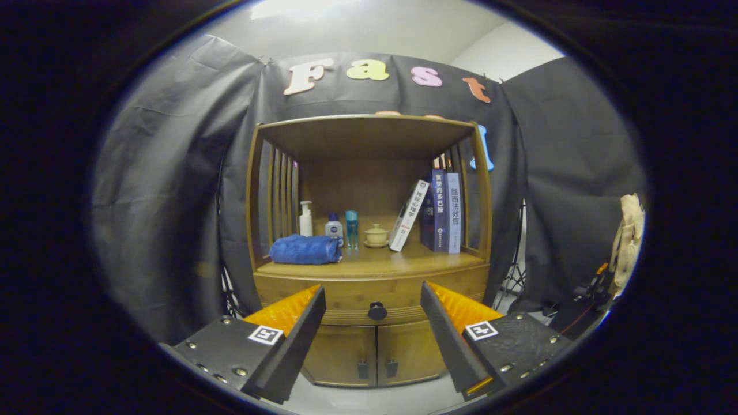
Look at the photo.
Prompt: From this vantage point, how far off is the white pump bottle at (306, 219)? Answer in a sentence.
Response: I'd say 24.3 in.

Prompt: Looking at this photo, is the rolled blue towel at (305, 249) or the point at (453, 143) farther from where the picture was taken? Answer in a sentence.
Response: My answer is the point at (453, 143).

Prompt: Report the depth value at the point at (504, 319). Tell me briefly.
Response: Somewhere near 2.6 in.

Prompt: Where along the depth axis is the point at (406, 196), counting from the camera? Tell me briefly.
Response: Depth: 28.6 in.

Prompt: What distance separates the small dark-capped bottle at (334, 226) from the point at (406, 196)? Tell me briefly.
Response: Approximately 12.1 in.

Prompt: Tell me how far into the scene the small dark-capped bottle at (334, 226) sits, measured from the camera. Answer in a sentence.
Response: It's about 25.1 in away.

Prompt: Camera distance of the small lidded cup at (376, 235)? Answer in a sentence.
Response: I'd say 24.1 in.

Prompt: From the camera's point of view, which is nearer: the point at (361, 287) or the point at (228, 161)? Tell me briefly.
Response: The point at (361, 287).

